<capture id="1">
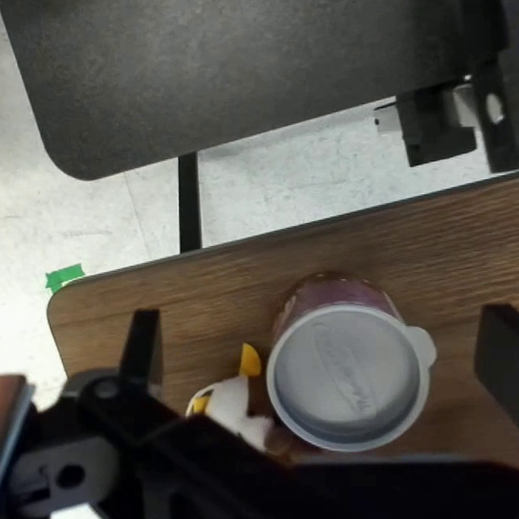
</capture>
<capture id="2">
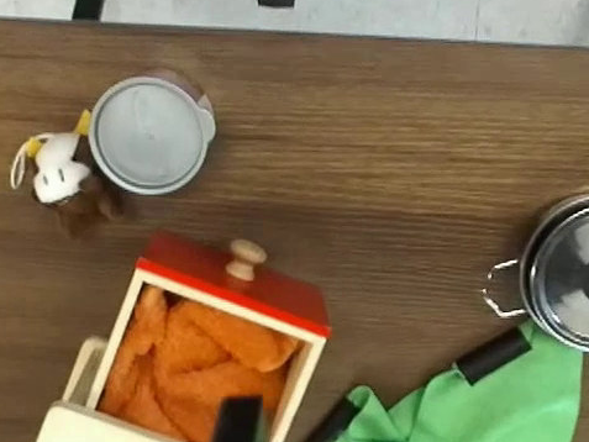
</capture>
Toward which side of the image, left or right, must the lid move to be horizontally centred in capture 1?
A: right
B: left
B

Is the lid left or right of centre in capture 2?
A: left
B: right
A

